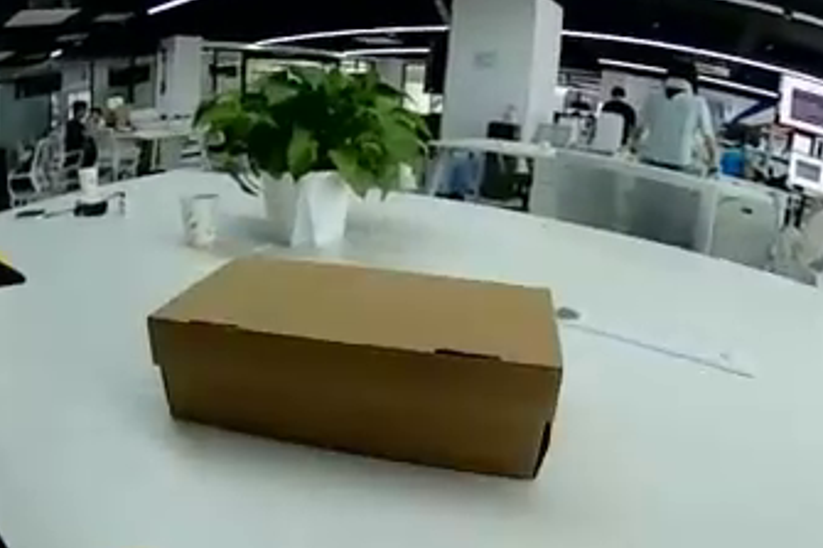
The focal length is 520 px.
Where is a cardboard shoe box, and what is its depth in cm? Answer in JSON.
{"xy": [423, 369], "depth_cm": 32.4}
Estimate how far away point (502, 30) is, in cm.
504.8
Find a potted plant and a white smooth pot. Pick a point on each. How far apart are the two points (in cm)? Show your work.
Potted plant: at (320, 136), depth ~ 75.1 cm
White smooth pot: at (303, 205), depth ~ 80.6 cm
Difference in the image plane ~ 10.4 cm
Depth difference = 80.6 - 75.1 = 5.5 cm
Distance = sqrt(difference in the image plane**2 + depth difference**2) = sqrt(10.4**2 + 5.5**2) = 11.8 cm
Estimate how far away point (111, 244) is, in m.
0.834
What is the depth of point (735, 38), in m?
4.813
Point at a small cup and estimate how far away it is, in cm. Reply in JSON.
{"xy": [200, 210], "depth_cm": 80.9}
